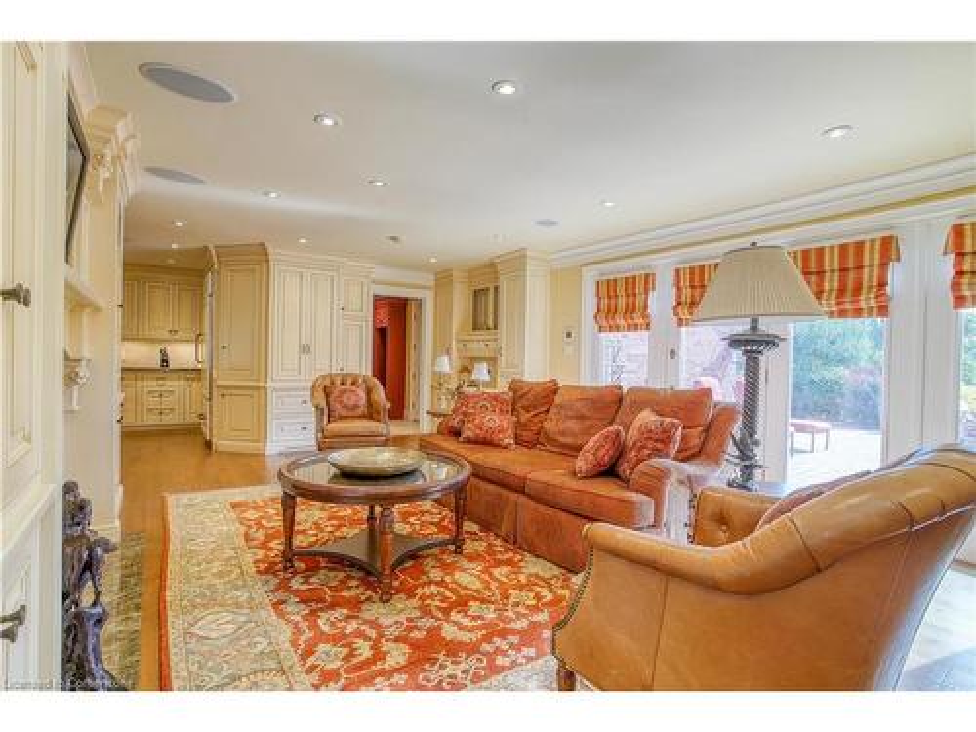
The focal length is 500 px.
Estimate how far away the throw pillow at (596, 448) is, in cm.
276.6
